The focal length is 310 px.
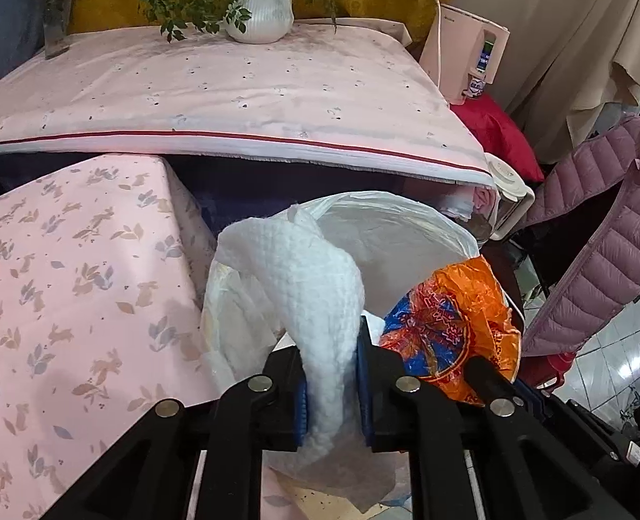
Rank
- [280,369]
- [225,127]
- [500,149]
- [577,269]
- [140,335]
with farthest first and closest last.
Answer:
[500,149] > [577,269] > [225,127] > [140,335] > [280,369]

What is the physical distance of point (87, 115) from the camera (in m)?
0.292

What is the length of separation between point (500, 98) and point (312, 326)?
3.825ft

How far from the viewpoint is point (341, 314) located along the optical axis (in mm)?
106

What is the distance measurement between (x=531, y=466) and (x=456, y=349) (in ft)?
0.388

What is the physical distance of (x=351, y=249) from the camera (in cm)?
33.3

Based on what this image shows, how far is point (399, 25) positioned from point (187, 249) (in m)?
0.839

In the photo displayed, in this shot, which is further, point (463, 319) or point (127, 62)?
point (127, 62)

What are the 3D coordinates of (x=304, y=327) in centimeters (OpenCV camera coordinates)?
(-0.5, 2.3, 10.2)

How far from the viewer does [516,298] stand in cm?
62.9

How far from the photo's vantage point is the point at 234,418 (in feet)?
0.215

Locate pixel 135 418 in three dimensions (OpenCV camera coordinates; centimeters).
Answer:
(-12.4, 10.8, 16.0)

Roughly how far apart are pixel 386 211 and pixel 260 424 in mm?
251

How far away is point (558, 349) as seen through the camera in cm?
58.1

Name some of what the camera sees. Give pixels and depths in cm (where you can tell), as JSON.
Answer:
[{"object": "table", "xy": [58, 270]}, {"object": "crumpled white paper towel", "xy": [318, 300], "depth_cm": 10.5}, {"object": "white plant pot", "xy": [261, 15], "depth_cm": 48.5}, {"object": "white plastic bag", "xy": [398, 225], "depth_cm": 30.0}]

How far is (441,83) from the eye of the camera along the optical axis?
1.967ft

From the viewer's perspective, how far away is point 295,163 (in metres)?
0.365

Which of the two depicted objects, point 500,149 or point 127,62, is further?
point 500,149
